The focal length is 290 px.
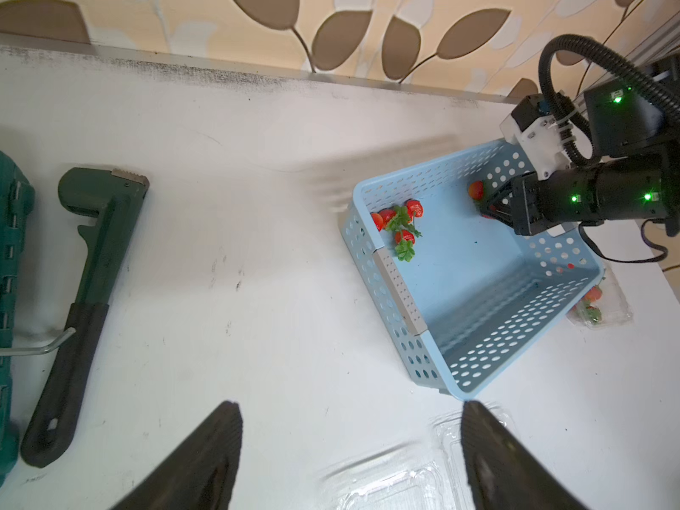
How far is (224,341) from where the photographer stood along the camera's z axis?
273 mm

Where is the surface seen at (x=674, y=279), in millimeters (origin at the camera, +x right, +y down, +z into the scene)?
(700, 49, 561)

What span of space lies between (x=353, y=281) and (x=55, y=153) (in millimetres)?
318

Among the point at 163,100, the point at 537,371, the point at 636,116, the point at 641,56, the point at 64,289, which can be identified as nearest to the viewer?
the point at 636,116

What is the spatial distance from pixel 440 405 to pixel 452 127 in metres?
0.411

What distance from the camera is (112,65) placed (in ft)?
1.092

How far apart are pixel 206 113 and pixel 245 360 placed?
0.273 metres

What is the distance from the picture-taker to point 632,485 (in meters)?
0.350

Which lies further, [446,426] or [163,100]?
[163,100]

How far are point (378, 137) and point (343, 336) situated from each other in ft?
0.910

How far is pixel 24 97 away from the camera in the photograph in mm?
293

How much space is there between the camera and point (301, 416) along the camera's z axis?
0.271 meters

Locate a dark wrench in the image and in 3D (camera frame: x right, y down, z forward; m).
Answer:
(82, 309), at (-0.207, 0.041, 0.238)

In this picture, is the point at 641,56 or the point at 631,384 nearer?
the point at 631,384

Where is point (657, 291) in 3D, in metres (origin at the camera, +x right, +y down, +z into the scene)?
(0.593, 0.064, 0.503)

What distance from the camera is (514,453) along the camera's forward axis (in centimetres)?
6.8

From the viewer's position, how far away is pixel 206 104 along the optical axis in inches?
13.86

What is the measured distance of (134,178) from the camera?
0.914ft
